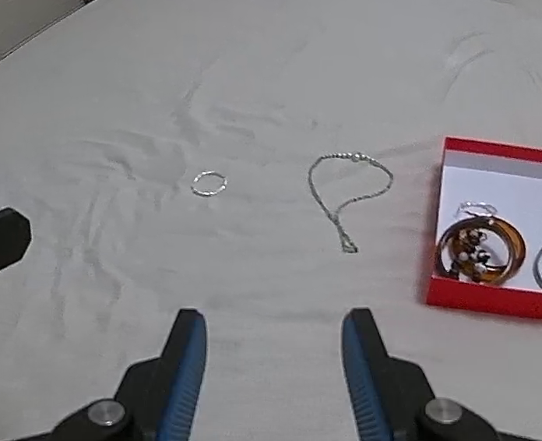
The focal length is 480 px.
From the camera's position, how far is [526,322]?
359 mm

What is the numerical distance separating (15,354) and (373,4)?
93.8 cm

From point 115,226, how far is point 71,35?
2.377 ft

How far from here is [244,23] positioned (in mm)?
895

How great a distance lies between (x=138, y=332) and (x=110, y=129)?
0.35m

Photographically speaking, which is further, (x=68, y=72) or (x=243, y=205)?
(x=68, y=72)

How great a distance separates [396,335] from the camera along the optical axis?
37.0 cm

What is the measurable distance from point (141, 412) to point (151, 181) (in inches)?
18.82

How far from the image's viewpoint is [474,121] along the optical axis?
0.58m

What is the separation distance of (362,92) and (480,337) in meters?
0.41

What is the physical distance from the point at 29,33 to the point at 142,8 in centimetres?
87.6

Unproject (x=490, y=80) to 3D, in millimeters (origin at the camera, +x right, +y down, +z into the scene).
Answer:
(344, -215, 668)

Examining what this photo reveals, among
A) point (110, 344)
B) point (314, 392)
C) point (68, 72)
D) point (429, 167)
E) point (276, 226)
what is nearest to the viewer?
point (314, 392)

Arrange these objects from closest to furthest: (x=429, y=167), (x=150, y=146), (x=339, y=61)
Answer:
(x=429, y=167) < (x=150, y=146) < (x=339, y=61)

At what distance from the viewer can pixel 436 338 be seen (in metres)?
0.36

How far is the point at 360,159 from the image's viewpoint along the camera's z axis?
0.54 meters

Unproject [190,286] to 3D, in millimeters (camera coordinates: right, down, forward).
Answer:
(-72, 59, 425)

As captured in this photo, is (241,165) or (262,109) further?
(262,109)

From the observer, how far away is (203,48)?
81.8cm

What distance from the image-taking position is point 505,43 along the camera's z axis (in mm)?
772

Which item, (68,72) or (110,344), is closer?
(110,344)

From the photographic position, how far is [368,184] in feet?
1.66

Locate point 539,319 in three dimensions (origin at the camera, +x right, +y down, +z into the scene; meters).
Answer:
(0.229, 0.088, 0.359)
